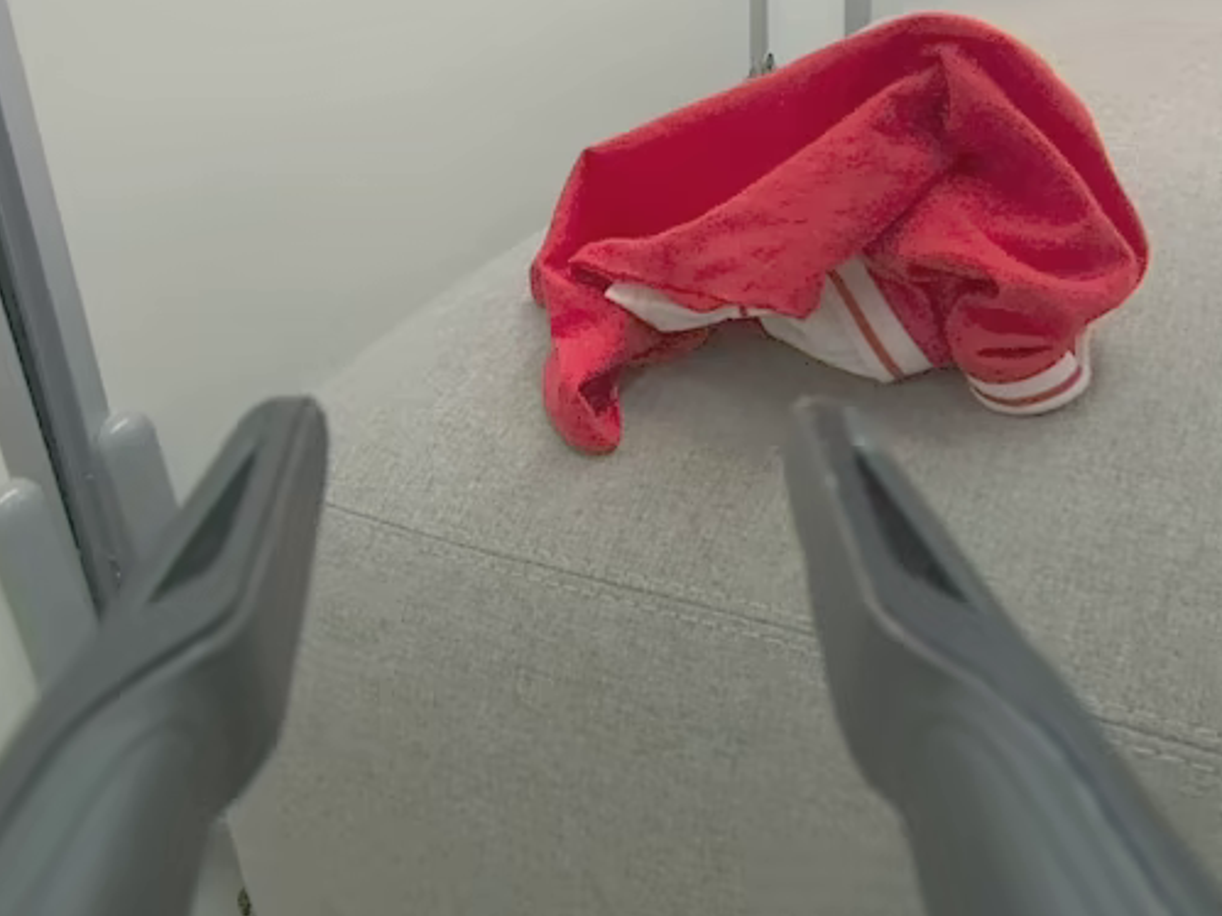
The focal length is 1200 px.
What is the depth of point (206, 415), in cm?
76.1
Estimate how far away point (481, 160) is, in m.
1.01
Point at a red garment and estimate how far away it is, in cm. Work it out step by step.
Location: (877, 206)
Edge pixels: (539, 254), (1127, 200)
Span in the image = √((1127 − 539)² + (254 − 200)²) = 590 px
Physical span ≈ 19.2 cm
Distance from the camera = focal length × physical span ÷ span in the image = 1200 × 19.2 ÷ 590 = 39.1 cm
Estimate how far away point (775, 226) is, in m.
0.36
